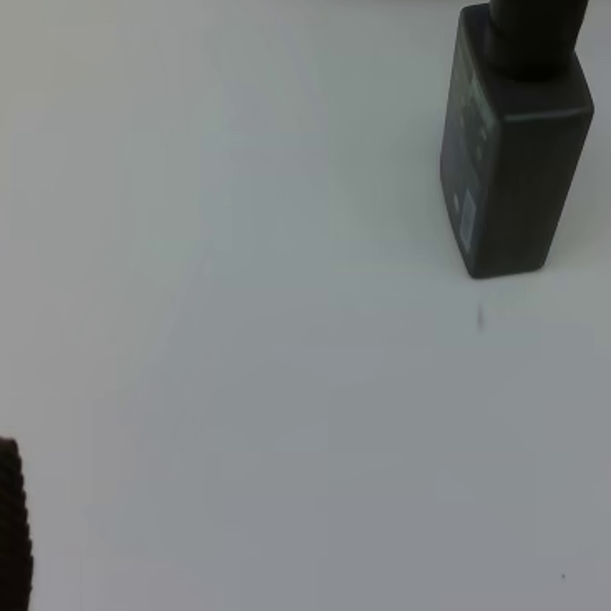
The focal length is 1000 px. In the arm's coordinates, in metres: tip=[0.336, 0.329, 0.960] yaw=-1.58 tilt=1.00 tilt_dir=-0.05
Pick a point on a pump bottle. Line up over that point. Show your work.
Pump bottle: pixel (517, 146)
Spot straight below the gripper: below the image
Gap right in the image ≈ 0.069 m
Gap up in the image ≈ 0.170 m
Image right, in the arm's axes = (cos(yaw), sin(yaw)) = (cos(-1.58), sin(-1.58)) = (-0.009, -1.000)
Image up, in the arm's axes = (-sin(yaw), cos(yaw)) = (1.000, -0.009)
Move = gap right · image right + gap up · image up = 0.069 · (-0.009, -1.000) + 0.170 · (1.000, -0.009) = (0.169, -0.071) m
Goal = tip + move = (0.336, 0.329) + (0.169, -0.071) = (0.505, 0.258) m
Distance to move = √(0.169² + (-0.071)²) = 0.183 m
Lined up to begin with (within 0.02 m)? 0.183 ≥ 0.02, so no
